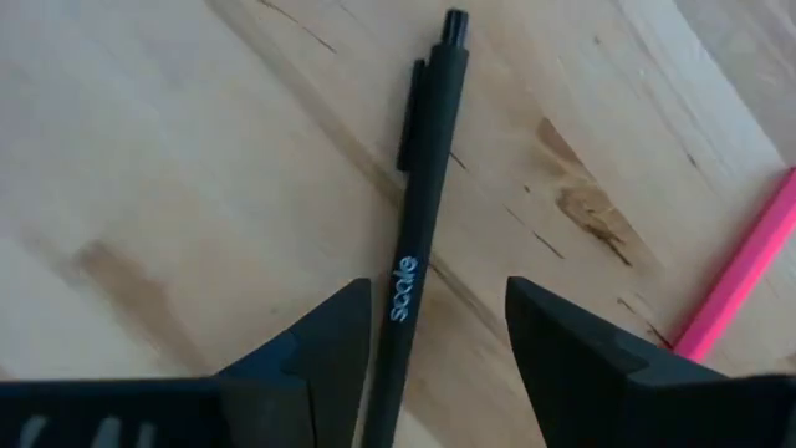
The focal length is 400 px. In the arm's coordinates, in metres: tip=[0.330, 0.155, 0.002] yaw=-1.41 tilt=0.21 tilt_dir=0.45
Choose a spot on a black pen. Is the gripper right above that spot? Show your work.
Black pen: pixel (417, 212)
Spot straight below the gripper: (444, 282)
Error right in the image ≈ -0.008 m
Error up in the image ≈ 0.022 m
Image right, in the arm's axes = (cos(yaw), sin(yaw)) = (cos(-1.41), sin(-1.41)) = (0.160, -0.987)
Image up, in the arm's axes = (-sin(yaw), cos(yaw)) = (0.987, 0.160)
Move = error right * image right + error up * image up = -0.008 * (0.160, -0.987) + 0.022 * (0.987, 0.160) = (0.020, 0.011) m
New position = tip + move = (0.330, 0.155) + (0.020, 0.011) = (0.350, 0.166) m
Distance to move = sqrt(0.020^2 + 0.011^2) = 0.023 m
Lined up (within 0.02 m)? 0.023 >= 0.02, so no
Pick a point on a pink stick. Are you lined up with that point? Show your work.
Pink stick: pixel (746, 266)
Spot straight below the gripper: (444, 282)
Error right in the image ≈ 0.089 m
Error up in the image ≈ 0.005 m
Image right, in the arm's axes = (cos(yaw), sin(yaw)) = (cos(-1.41), sin(-1.41)) = (0.160, -0.987)
Image up, in the arm's axes = (-sin(yaw), cos(yaw)) = (0.987, 0.160)
Move = error right * image right + error up * image up = 0.089 * (0.160, -0.987) + 0.005 * (0.987, 0.160) = (0.019, -0.087) m
New position = tip + move = (0.330, 0.155) + (0.019, -0.087) = (0.349, 0.068) m
Distance to move = sqrt(0.019^2 + (-0.087)^2) = 0.089 m
Lined up (within 0.02 m)? 0.089 >= 0.02, so no
